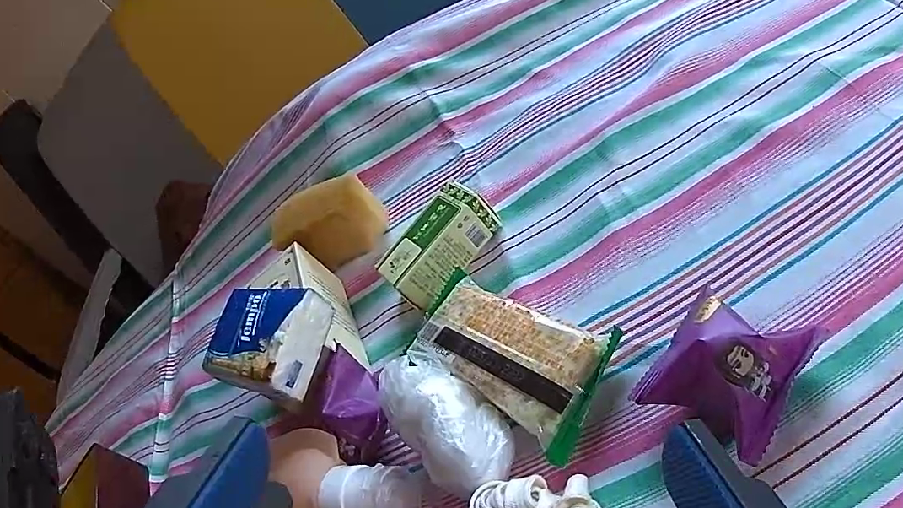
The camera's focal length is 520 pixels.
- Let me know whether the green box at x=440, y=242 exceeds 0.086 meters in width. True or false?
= false
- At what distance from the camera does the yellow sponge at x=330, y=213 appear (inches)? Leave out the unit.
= 11.7
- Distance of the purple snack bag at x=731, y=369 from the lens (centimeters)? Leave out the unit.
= 14.0
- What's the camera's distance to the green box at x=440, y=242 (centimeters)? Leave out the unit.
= 25.6
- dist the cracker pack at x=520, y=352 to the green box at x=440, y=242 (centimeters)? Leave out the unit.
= 8.1
